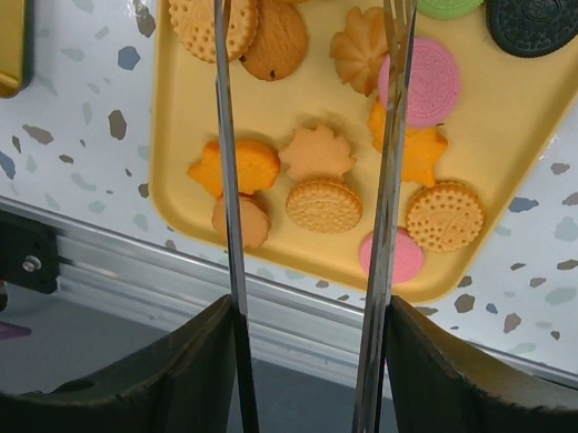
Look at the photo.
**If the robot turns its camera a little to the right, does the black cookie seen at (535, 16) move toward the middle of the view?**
yes

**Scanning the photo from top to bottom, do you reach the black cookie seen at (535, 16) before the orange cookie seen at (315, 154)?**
yes

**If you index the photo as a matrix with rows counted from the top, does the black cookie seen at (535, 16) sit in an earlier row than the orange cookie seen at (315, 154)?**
yes

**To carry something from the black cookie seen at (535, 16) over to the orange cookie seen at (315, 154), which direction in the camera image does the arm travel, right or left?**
left

